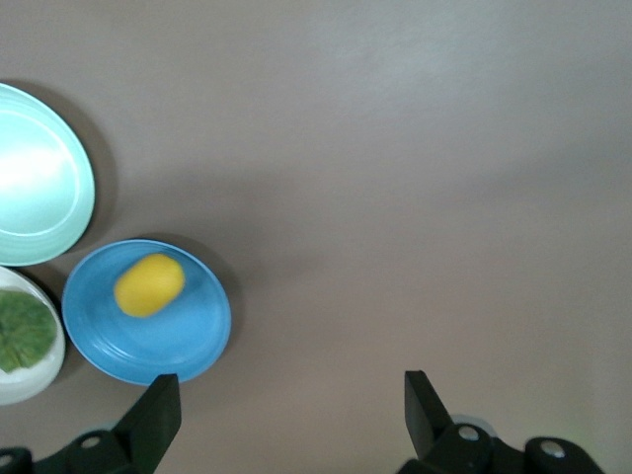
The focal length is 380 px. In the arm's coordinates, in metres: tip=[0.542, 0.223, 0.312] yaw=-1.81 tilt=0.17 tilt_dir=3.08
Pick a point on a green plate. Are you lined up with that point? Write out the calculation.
Green plate: at (50, 197)
Going straight down, the gripper lands at: (298, 216)
Error right in the image ~ -0.278 m
Error up in the image ~ 0.030 m
Image right, in the arm's axes = (cos(yaw), sin(yaw)) = (cos(-1.81), sin(-1.81)) = (-0.237, -0.972)
Image up, in the arm's axes = (-sin(yaw), cos(yaw)) = (0.972, -0.237)
Move = error right * image right + error up * image up = -0.278 * (-0.237, -0.972) + 0.030 * (0.972, -0.237) = (0.095, 0.263) m
New position = tip + move = (0.542, 0.223) + (0.095, 0.263) = (0.637, 0.486) m
Length of the move = sqrt(0.095**2 + 0.263**2) = 0.280 m
Lined up (within 0.02 m)? 0.280 >= 0.02, so no
